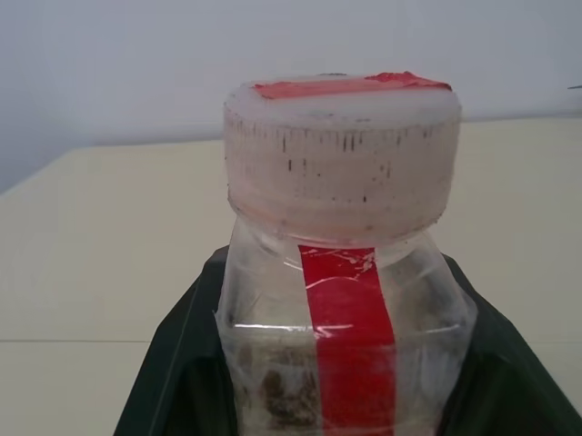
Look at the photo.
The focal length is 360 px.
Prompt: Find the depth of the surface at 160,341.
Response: About 0.067 m.

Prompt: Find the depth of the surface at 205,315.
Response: About 0.066 m.

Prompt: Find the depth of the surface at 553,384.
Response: About 0.059 m.

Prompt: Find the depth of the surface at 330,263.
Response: About 0.065 m.

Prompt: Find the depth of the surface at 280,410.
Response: About 0.061 m.

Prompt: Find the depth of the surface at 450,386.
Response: About 0.062 m.

